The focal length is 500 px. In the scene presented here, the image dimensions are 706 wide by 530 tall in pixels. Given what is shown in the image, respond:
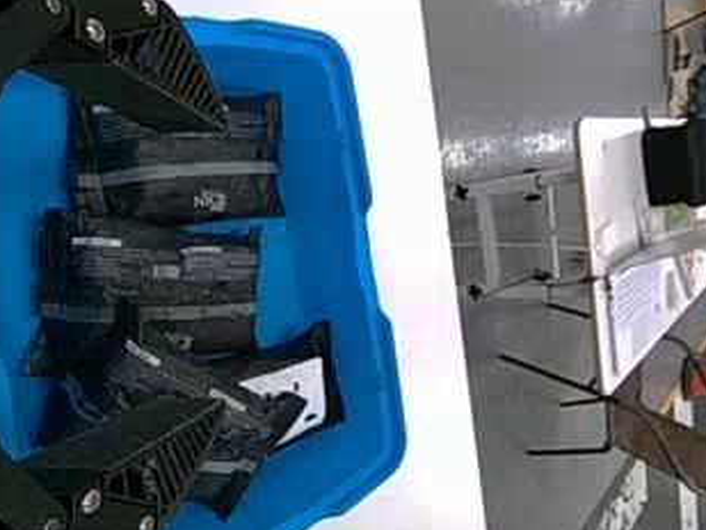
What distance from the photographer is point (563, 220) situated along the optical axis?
8.105ft

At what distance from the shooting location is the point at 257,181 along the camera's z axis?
1.145 feet

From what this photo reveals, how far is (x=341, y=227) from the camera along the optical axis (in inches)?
14.34

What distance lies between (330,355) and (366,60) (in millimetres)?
270

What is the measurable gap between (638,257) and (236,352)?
97.4cm

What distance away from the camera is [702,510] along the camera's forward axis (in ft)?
16.06

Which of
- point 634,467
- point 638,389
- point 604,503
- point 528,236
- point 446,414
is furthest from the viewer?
point 634,467

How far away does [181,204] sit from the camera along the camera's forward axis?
0.32 metres

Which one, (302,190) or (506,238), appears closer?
(302,190)

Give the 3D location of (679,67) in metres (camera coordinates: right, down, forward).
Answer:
(2.806, -1.707, 3.953)

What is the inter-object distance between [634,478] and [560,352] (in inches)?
63.86

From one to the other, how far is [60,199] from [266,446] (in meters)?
0.20

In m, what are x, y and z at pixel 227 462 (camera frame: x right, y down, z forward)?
(-0.076, 0.122, 0.313)

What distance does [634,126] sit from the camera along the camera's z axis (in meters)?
1.15

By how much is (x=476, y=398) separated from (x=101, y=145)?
1.86m

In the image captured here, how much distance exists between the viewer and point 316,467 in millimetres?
370

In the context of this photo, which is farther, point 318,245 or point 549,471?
point 549,471

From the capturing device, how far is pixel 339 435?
39.8 centimetres

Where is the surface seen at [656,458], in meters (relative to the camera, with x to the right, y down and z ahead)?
(1.162, 0.743, 1.769)

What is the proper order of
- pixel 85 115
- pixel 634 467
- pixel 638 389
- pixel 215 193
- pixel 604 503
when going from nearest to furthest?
pixel 85 115, pixel 215 193, pixel 638 389, pixel 604 503, pixel 634 467

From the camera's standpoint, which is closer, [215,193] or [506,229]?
[215,193]

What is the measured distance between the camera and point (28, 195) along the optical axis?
11.28 inches

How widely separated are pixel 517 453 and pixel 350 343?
2.08 meters
